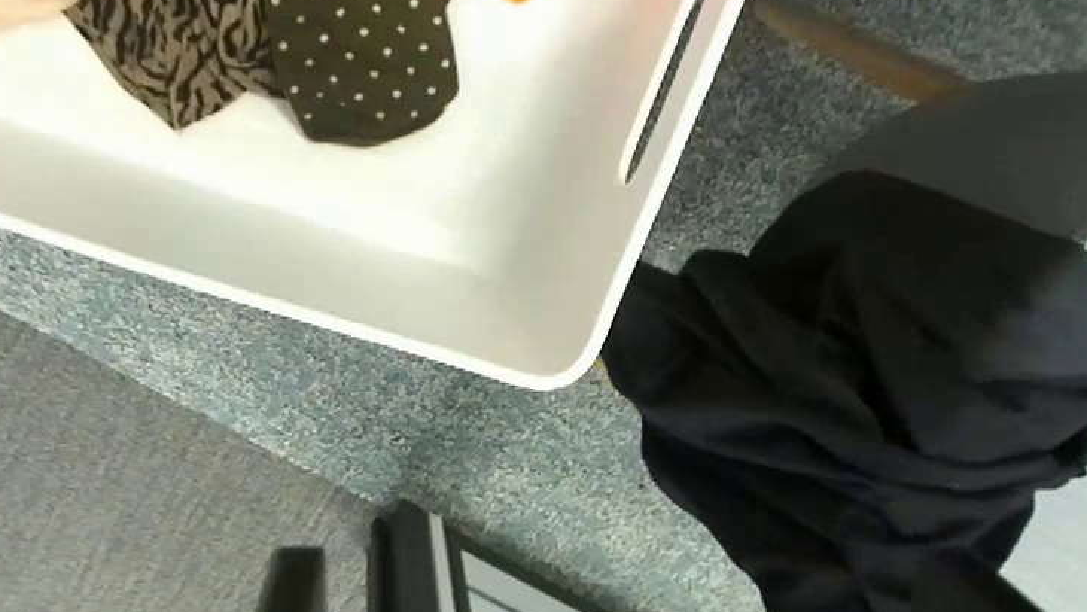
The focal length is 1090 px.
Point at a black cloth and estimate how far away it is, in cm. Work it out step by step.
Pixel: (877, 368)
Opposite edges: (711, 531), (1005, 219)
Span in pixels = sqrt((1005 - 711)**2 + (531 - 219)**2) = 429 px
Actual span ~ 21.5 cm
Depth = focal length * actual span / span in pixels = 1090 * 21.5 / 429 = 54.6 cm
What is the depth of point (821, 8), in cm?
120.1
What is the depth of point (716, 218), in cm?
129.6
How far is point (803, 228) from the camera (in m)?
0.622
